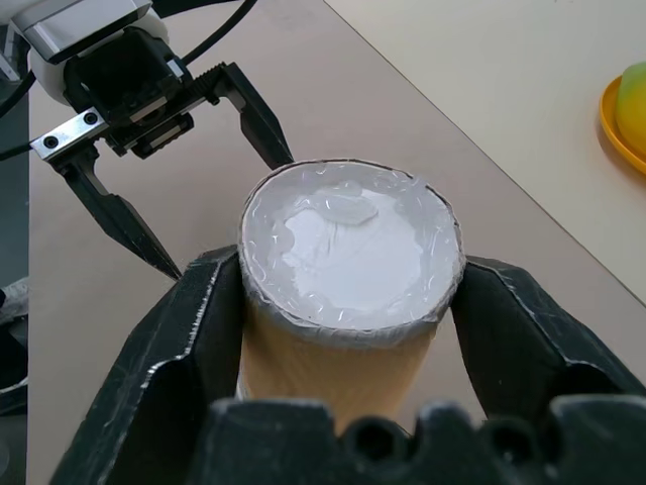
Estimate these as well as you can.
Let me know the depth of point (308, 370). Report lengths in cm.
9.0

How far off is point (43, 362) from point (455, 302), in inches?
11.1

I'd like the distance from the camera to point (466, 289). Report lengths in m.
0.094

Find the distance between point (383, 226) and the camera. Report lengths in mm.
101

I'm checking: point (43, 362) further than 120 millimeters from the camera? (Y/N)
Y.

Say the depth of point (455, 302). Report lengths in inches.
3.9

